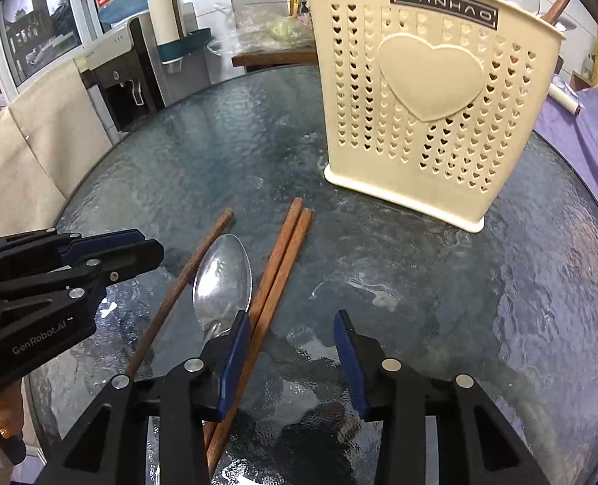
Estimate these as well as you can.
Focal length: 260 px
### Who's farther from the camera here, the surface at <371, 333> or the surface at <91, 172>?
surface at <91, 172>

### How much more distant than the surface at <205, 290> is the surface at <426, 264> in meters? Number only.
0.023

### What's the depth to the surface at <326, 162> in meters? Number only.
0.217

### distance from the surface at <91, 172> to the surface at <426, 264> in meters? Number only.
0.433

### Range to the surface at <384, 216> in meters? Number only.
0.175

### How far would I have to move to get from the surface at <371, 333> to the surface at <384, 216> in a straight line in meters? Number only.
0.085

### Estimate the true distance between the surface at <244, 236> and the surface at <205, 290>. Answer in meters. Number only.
0.057

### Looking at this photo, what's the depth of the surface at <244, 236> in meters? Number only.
0.173

